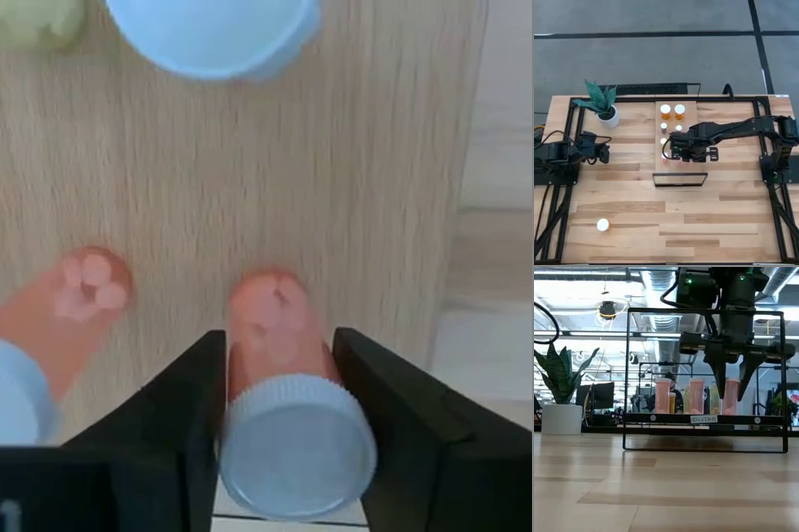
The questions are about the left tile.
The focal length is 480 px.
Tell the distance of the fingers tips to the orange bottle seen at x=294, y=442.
36 mm from the fingertips.

